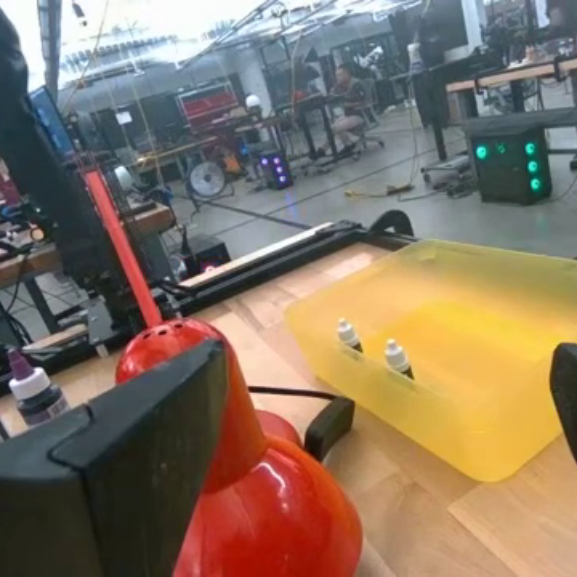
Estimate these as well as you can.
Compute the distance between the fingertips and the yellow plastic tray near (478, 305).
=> approximately 17 in
